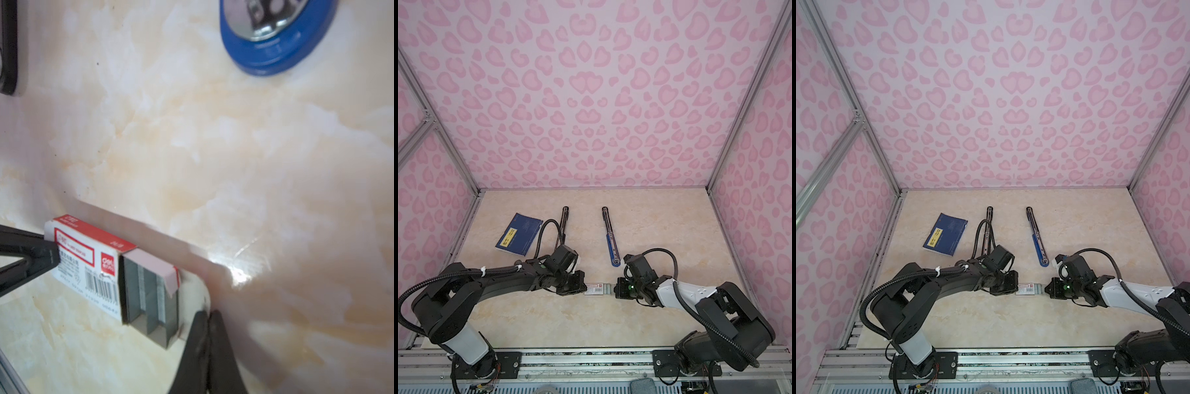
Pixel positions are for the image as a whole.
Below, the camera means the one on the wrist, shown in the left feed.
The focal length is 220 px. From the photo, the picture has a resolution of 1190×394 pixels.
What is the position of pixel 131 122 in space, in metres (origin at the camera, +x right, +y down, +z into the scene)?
(-0.035, -0.037, 0.119)

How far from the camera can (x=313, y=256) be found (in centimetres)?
7.3

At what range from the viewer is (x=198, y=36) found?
0.09 metres

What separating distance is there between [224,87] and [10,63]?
20.2 cm

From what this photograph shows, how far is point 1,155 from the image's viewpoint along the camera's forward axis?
0.23m

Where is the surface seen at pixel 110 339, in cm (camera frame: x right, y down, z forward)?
(-5.6, 8.7, 14.6)

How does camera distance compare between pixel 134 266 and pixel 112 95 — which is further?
pixel 112 95

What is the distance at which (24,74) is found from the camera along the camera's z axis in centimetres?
18.7

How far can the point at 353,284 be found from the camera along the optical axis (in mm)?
67

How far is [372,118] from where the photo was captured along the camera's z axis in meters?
0.06

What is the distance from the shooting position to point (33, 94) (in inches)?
7.09

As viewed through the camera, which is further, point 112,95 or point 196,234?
point 112,95

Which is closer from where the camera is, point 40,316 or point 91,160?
point 91,160

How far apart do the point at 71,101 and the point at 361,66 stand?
159 mm

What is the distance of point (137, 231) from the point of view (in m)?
0.12

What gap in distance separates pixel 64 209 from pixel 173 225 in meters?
0.10

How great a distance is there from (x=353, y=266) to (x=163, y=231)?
0.08 meters
